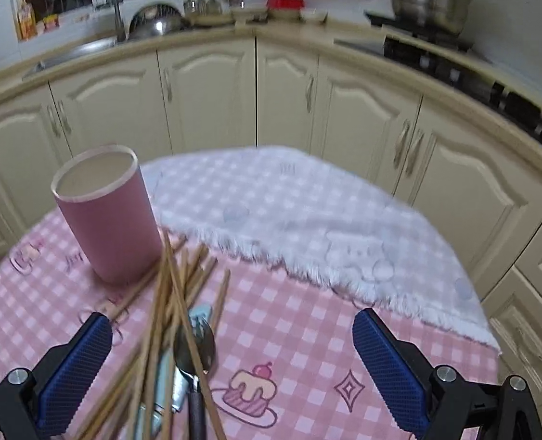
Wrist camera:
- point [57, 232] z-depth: 305 millimetres
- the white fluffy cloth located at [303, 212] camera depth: 349 millimetres
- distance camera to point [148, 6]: 1063 millimetres
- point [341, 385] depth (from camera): 207 millimetres
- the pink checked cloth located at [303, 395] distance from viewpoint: 200 millimetres
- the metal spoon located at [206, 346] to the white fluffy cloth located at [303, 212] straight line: 193 millimetres
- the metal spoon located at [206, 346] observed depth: 217 millimetres
